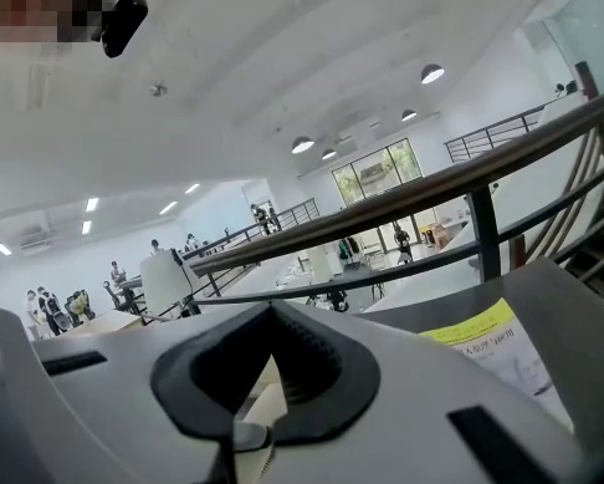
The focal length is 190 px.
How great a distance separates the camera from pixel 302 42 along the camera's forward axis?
2.12 metres

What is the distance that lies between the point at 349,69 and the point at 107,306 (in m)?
8.44

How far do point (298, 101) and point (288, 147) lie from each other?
1.82 meters

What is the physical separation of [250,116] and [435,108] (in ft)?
19.00

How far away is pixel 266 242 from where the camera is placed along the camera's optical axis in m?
0.65

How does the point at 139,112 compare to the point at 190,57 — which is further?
the point at 139,112

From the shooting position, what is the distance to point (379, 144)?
19.012ft

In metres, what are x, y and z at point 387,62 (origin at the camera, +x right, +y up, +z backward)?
(2.192, 3.992, -3.058)

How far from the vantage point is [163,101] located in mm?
2018

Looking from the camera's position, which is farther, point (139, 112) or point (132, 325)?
point (139, 112)

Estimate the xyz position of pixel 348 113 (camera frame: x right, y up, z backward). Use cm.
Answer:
(156.3, 384.3, -492.9)

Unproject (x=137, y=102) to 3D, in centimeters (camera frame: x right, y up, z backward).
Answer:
(-251.4, 208.6, -170.3)

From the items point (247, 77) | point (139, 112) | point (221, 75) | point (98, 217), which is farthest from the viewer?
point (98, 217)

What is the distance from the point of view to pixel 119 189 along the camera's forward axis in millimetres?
1891

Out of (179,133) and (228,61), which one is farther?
(179,133)

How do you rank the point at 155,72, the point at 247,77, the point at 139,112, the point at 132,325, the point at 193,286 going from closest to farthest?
the point at 193,286 → the point at 132,325 → the point at 155,72 → the point at 139,112 → the point at 247,77

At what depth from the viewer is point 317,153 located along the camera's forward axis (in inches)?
233.54

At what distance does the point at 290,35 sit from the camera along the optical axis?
1889mm

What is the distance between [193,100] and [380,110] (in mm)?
5484

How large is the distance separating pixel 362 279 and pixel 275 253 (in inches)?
11.68

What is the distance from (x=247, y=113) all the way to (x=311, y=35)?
83.94 inches

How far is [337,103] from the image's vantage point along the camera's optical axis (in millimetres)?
4269

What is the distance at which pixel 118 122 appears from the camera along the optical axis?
160.4 cm
